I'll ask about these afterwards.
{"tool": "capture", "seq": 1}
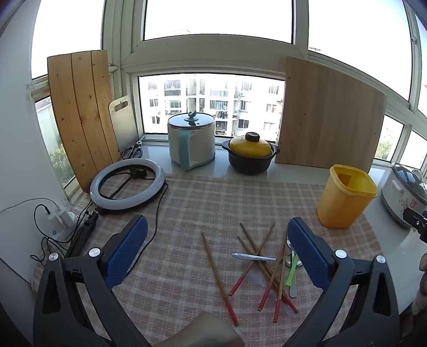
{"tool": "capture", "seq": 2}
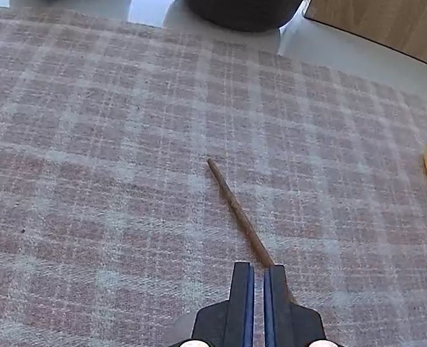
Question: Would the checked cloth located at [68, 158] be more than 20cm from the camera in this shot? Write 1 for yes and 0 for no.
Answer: 1

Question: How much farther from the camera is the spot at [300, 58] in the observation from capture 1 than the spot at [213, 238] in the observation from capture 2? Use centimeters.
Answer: 20.0cm

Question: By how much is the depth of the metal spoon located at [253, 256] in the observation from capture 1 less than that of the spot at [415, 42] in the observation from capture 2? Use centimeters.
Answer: 21.1cm

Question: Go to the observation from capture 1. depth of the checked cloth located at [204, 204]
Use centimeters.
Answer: 44.4cm

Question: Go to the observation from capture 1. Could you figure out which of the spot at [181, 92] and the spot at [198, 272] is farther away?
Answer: the spot at [181, 92]

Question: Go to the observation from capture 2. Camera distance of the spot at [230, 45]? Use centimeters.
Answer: 38.0cm

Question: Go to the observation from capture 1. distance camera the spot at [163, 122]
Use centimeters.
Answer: 73.6cm

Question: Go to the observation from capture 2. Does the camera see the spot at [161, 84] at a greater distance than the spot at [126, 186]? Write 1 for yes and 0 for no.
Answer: 1

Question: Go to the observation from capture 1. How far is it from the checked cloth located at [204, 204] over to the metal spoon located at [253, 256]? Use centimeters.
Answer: 19.5cm

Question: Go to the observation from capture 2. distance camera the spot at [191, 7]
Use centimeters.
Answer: 40.3cm

